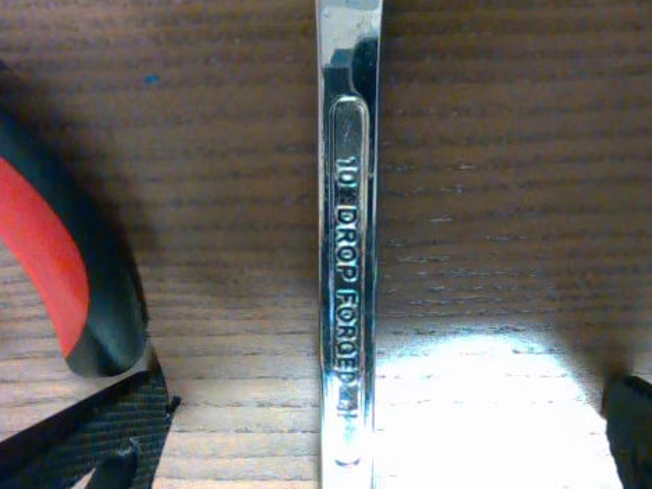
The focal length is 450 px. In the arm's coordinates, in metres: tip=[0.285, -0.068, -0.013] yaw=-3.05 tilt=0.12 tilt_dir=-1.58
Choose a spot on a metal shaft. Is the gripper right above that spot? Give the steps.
Metal shaft: pixel (353, 404)
Spot straight below the gripper: (385, 399)
Offset right in the image ≈ -0.006 m
Offset up in the image ≈ 0.005 m
Image right, in the arm's axes = (cos(yaw), sin(yaw)) = (cos(-3.05), sin(-3.05)) = (-0.996, -0.091)
Image up, in the arm's axes = (-sin(yaw), cos(yaw)) = (0.091, -0.996)
Move = offset right × image right + offset up × image up = -0.006 × (-0.996, -0.091) + 0.005 × (0.091, -0.996) = (0.006, -0.004) m
New position = tip + move = (0.285, -0.068) + (0.006, -0.004) = (0.291, -0.072) m
Length of the move = √(0.006² + (-0.004)²) = 0.007 m
Lined up (within 0.02 m)? 0.007 < 0.02, so yes
